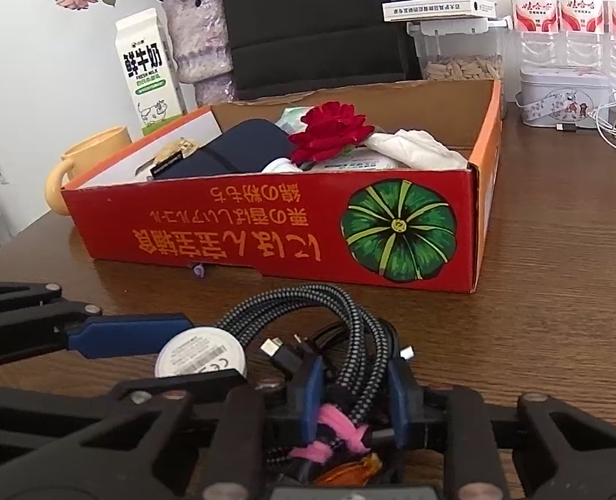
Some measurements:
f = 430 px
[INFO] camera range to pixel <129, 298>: 11.4 inches
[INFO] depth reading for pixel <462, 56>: 18.0 inches
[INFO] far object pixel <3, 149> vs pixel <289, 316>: pixel <3, 149>
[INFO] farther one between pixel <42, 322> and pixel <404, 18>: pixel <404, 18>
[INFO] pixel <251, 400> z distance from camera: 3.5 inches
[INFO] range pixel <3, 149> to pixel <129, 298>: 58.5 inches
